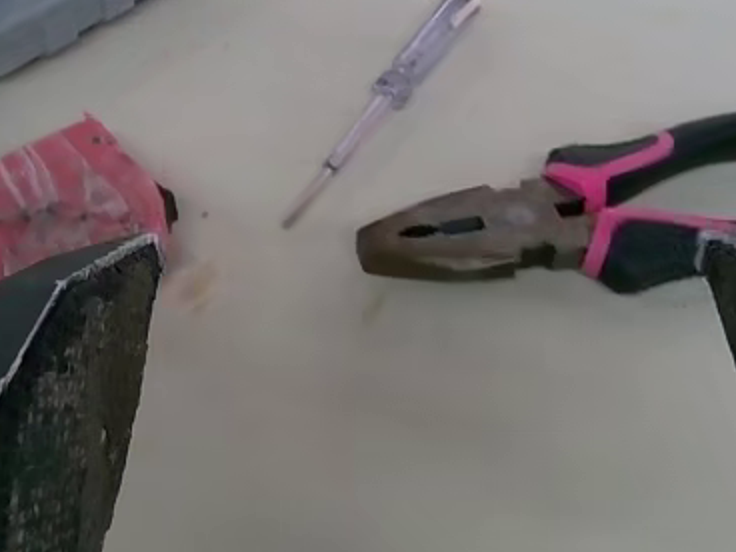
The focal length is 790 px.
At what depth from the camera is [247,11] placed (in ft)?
0.963

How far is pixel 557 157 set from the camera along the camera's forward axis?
0.696 feet

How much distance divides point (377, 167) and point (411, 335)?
0.208 feet

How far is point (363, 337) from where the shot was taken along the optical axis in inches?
7.80

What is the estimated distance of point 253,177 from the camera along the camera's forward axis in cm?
23.5

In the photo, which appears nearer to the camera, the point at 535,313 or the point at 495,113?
the point at 535,313

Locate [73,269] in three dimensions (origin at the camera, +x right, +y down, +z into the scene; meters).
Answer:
(-0.029, -0.001, 0.077)

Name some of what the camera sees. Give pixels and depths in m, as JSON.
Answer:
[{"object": "pliers", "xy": [647, 253], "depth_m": 0.190}]

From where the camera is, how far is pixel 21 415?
6.3 cm

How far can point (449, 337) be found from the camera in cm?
19.9

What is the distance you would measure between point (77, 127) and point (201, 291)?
57mm

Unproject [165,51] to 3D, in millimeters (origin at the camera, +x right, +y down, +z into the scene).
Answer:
(-74, -83, 277)

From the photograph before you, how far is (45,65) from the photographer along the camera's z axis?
268mm

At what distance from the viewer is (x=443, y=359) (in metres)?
0.194

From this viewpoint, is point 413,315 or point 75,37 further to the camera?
point 75,37

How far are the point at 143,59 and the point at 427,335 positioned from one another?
0.506ft

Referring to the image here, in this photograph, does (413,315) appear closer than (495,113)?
Yes
